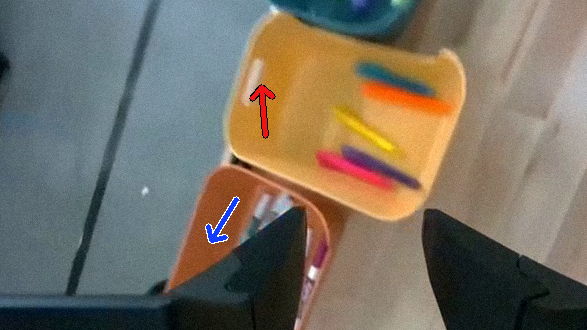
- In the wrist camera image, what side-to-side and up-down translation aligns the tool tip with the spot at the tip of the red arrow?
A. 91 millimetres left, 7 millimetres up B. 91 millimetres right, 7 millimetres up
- A. 91 millimetres left, 7 millimetres up
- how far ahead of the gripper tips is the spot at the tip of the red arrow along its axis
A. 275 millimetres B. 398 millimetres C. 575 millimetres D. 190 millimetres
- A. 275 millimetres
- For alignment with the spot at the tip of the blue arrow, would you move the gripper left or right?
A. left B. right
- A. left
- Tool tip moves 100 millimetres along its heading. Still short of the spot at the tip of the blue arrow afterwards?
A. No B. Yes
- B. Yes
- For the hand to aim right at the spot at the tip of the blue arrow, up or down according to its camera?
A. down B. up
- A. down
